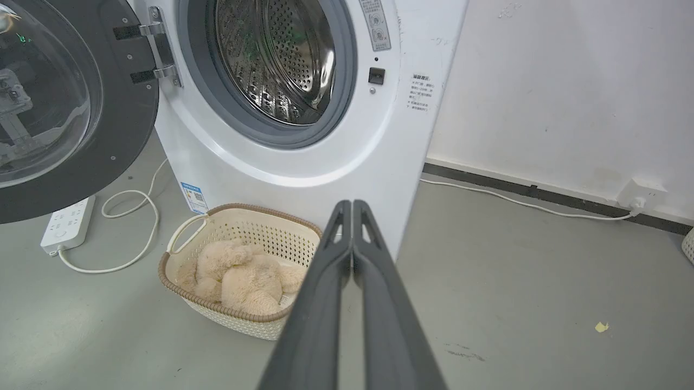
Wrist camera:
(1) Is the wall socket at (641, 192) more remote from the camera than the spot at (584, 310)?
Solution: Yep.
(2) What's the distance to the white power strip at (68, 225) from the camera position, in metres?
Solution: About 0.727 metres.
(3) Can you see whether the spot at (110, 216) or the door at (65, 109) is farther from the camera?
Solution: The spot at (110, 216).
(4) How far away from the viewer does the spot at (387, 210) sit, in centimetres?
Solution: About 50.3 centimetres.
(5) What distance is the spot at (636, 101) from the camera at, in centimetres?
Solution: About 68.6 centimetres.
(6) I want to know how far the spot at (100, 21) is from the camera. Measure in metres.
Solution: About 0.394 metres.
